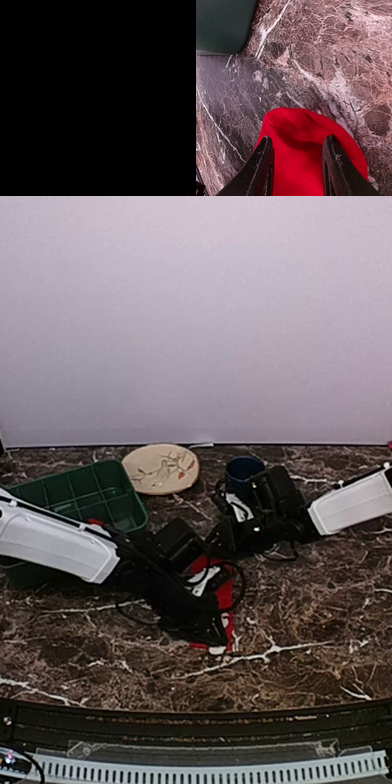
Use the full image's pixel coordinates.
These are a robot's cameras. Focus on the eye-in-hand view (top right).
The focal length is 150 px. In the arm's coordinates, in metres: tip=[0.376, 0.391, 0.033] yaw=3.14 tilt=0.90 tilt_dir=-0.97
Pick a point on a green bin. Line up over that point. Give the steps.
Green bin: at (214, 16)
Going straight down, the gripper lands at: (315, 138)
Gap right in the image ≈ -0.078 m
Gap up in the image ≈ 0.103 m
Image right, in the arm's axes = (cos(yaw), sin(yaw)) = (cos(3.14), sin(3.14)) = (-1.000, 0.002)
Image up, in the arm's axes = (-sin(yaw), cos(yaw)) = (-0.002, -1.000)
Move = gap right * image right + gap up * image up = -0.078 * (-1.000, 0.002) + 0.103 * (-0.002, -1.000) = (0.078, -0.103) m
New position = tip + move = (0.376, 0.391) + (0.078, -0.103) = (0.454, 0.288) m
Distance to move = sqrt(0.078^2 + (-0.103)^2) = 0.129 m
Lined up before the move (within 0.02 m)? 0.129 >= 0.02, so no
